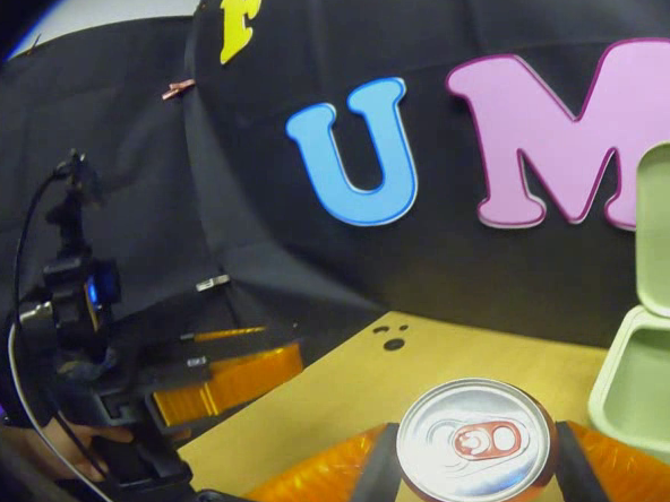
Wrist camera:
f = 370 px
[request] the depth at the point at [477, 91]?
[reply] approximately 17.4 in
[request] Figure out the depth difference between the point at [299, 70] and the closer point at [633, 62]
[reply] approximately 15.1 in
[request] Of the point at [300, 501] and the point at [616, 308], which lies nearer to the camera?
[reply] the point at [300, 501]
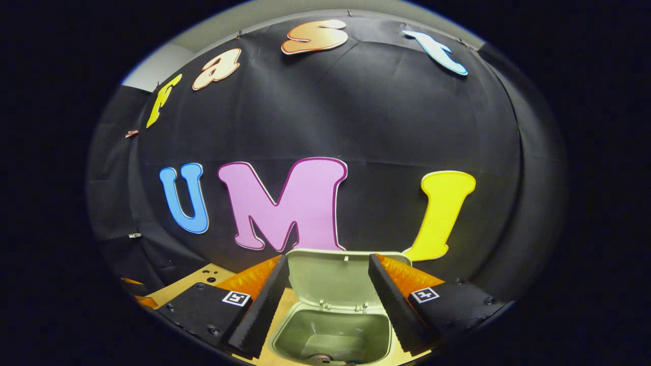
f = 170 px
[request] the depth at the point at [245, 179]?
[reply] approximately 14.7 in
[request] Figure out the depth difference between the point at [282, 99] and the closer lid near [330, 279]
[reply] approximately 4.1 in
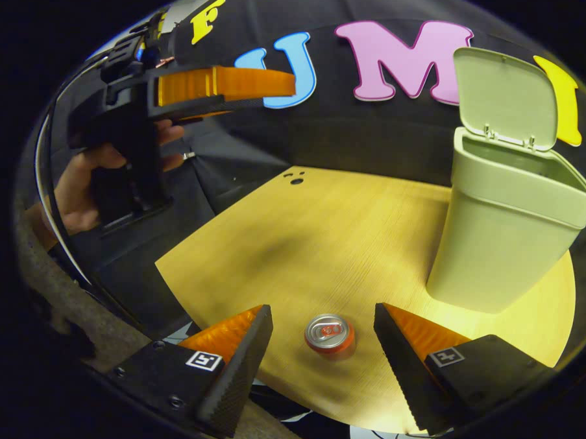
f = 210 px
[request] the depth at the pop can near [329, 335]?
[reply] approximately 7.4 in
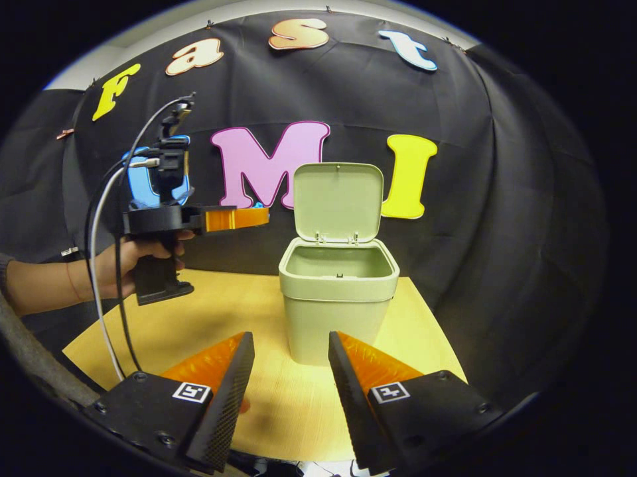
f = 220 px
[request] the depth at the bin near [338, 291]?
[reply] approximately 12.5 in
